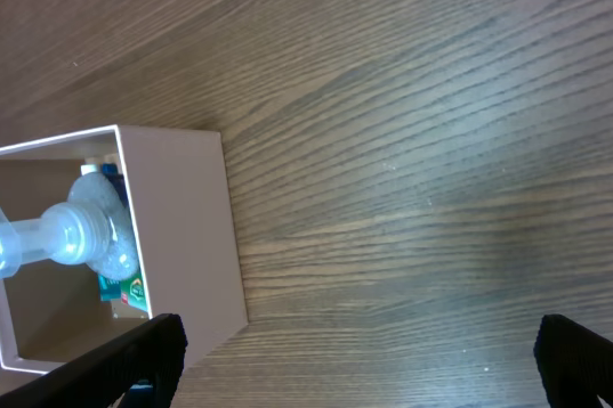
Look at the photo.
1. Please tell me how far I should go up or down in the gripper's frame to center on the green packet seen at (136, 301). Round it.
down 0.17 meters
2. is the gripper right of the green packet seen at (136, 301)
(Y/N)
Y
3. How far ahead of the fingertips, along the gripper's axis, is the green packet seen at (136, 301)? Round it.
0.21 meters
